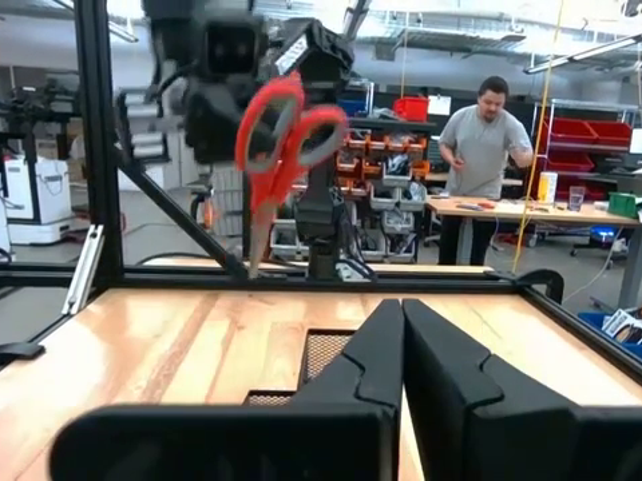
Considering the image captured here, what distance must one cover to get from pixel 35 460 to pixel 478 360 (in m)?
0.417

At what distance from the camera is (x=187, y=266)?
796mm

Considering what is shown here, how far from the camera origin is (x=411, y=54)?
15.567ft

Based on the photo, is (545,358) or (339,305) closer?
(545,358)

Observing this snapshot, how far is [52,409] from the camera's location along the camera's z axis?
16.76 inches

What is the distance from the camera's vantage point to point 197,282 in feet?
2.454

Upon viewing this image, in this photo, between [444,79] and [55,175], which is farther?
[444,79]

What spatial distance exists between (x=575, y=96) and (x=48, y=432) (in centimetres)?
577.6

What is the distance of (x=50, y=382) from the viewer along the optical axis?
1.534 feet

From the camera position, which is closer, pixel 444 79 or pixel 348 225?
pixel 348 225

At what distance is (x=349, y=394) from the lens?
6.0cm

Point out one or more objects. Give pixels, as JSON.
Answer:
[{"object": "red-handled scissors", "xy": [282, 134]}, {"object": "blades", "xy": [254, 247]}]

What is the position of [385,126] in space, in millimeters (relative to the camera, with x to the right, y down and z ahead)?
(382, -664, 2493)

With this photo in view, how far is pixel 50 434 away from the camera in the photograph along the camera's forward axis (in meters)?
0.391

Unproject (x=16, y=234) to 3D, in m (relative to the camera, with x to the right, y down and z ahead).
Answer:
(-2.419, -0.046, 3.629)

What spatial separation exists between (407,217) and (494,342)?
1989 millimetres

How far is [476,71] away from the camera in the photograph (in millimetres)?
4774

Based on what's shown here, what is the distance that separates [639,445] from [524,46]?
18.581ft
